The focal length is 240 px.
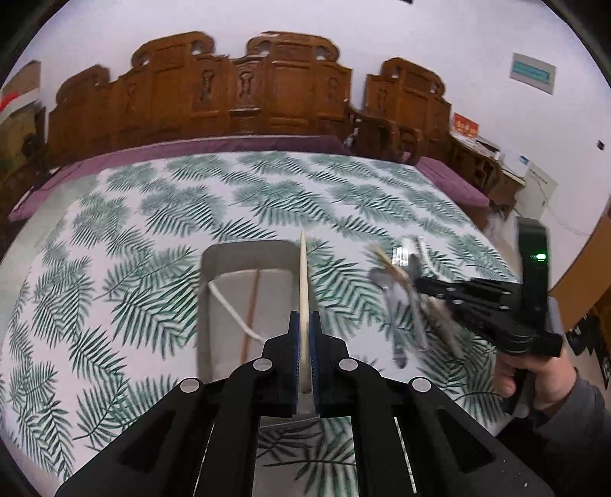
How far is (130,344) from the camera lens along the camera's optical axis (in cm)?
21.2

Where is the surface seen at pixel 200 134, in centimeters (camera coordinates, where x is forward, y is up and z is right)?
(107.2, 69.4, -58.0)

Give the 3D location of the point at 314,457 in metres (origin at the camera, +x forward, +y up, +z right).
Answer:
(0.166, -0.188, 0.009)

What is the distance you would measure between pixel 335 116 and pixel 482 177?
0.984 meters

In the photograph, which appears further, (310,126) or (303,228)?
(310,126)

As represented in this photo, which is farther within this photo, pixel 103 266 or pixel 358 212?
pixel 358 212

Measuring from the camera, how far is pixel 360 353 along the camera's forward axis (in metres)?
0.254

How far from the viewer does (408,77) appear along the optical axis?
1.066 metres

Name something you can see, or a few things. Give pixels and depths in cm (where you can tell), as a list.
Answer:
- grey box [208,306]: 26.8 cm
- darker chopstick [250,310]: 27.6 cm
- fork [229,310]: 26.7 cm
- pale wooden chopstick [303,283]

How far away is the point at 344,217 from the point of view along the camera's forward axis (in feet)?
1.475

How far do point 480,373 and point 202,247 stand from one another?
46.3cm

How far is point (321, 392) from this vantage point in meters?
0.065

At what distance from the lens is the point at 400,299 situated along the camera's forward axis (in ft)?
1.051

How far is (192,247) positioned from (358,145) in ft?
3.275

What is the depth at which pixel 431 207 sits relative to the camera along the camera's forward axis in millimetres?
558

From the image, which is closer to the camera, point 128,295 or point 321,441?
point 321,441

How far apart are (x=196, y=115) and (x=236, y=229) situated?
1.088m

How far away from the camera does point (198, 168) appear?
53.9 centimetres
